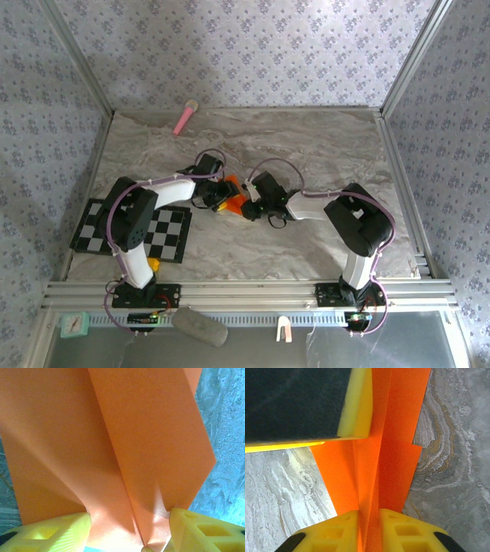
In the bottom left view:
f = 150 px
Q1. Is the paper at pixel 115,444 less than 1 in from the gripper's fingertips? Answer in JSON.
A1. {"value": false}

